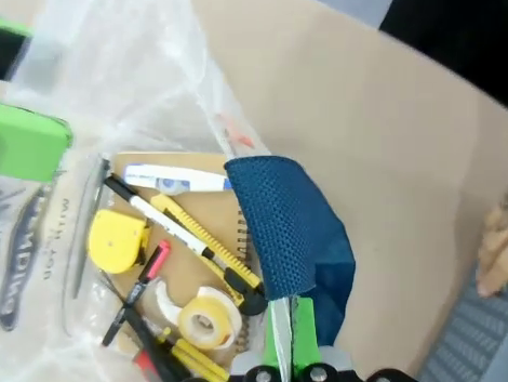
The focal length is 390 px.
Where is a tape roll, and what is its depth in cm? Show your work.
Location: (205, 326)
Edge pixels: (198, 296), (211, 349)
Apparent span = √((211 - 198)² + (349 - 296)²) = 55 px
Actual span ≈ 5.2 cm
Depth = focal length · actual span / apparent span = 390 · 5.2 / 55 = 36.9 cm
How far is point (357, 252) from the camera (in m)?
0.381
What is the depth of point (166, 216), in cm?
36.1
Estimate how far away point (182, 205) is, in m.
0.368
